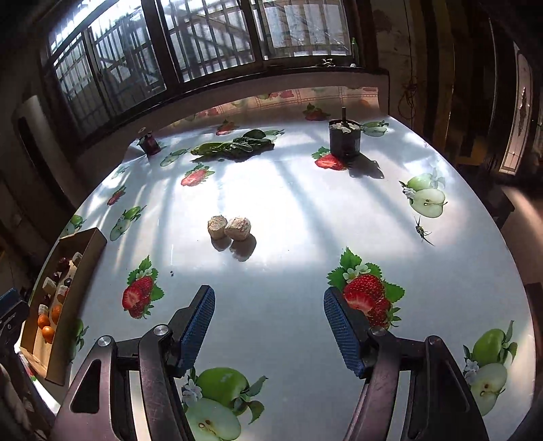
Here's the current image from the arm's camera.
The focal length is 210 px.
Input: Would you say the spot at column 160, row 328 or the spot at column 268, row 206 is farther from the camera?
Output: the spot at column 268, row 206
Input: farther from camera: the spot at column 155, row 229 or the spot at column 220, row 338?
Output: the spot at column 155, row 229
Input: If I'm looking through this camera, how far away is the spot at column 202, row 145? Answer in cm. A rough figure will do.
Output: 43 cm
Input: What's the range from the camera to the spot at column 343, row 263? Answer in cm. A rough figure will do.
Output: 20 cm
Input: How far away does the spot at column 290, row 206 sit from the point where this was shot? Answer in cm. A rough figure will do.
Output: 28 cm
Input: What distance separates the spot at column 160, row 328 from the spot at column 202, row 145? Answer in cm. A rough figure will do.
Output: 45 cm
